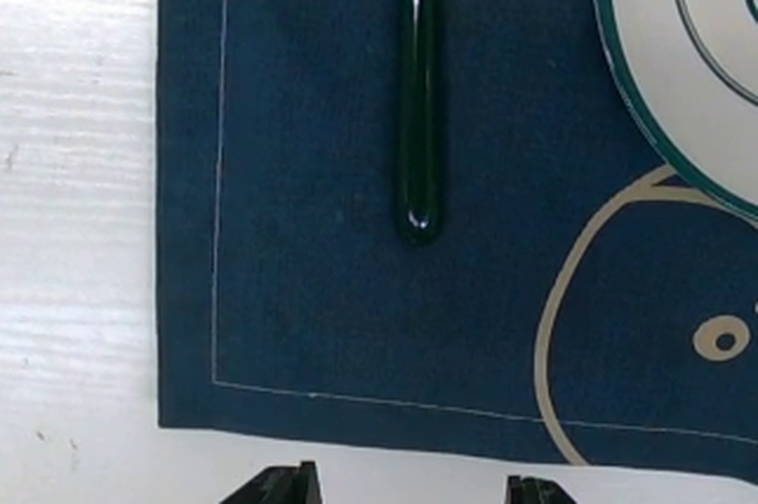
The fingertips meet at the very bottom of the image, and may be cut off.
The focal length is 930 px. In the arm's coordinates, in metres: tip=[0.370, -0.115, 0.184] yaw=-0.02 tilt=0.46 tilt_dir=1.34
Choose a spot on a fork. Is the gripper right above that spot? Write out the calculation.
Fork: pixel (422, 123)
Spot straight below the gripper: (373, 224)
Gap right in the image ≈ 0.016 m
Gap up in the image ≈ 0.033 m
Image right, in the arm's axes = (cos(yaw), sin(yaw)) = (cos(-0.02), sin(-0.02)) = (1.000, -0.020)
Image up, in the arm's axes = (-sin(yaw), cos(yaw)) = (0.020, 1.000)
Move = gap right × image right + gap up × image up = 0.016 × (1.000, -0.020) + 0.033 × (0.020, 1.000) = (0.017, 0.033) m
Target = tip + move = (0.370, -0.115) + (0.017, 0.033) = (0.387, -0.082) m
Length of the move = √(0.017² + 0.033²) = 0.037 m
Lined up (within 0.02 m)? 0.037 ≥ 0.02, so no
